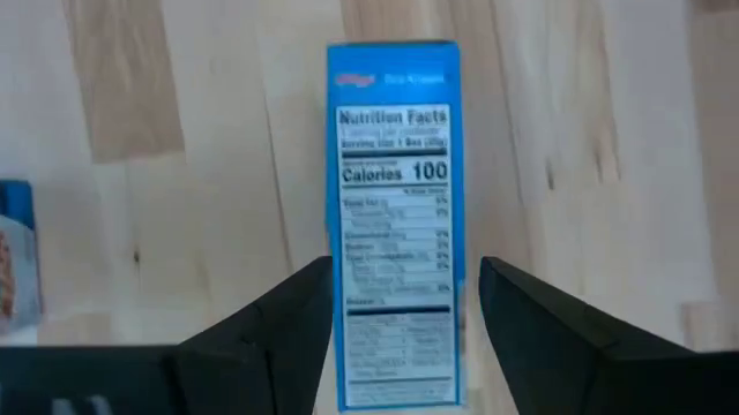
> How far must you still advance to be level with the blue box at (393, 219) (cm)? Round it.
2 cm
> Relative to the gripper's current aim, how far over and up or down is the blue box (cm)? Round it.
left: 0 cm, then up: 1 cm
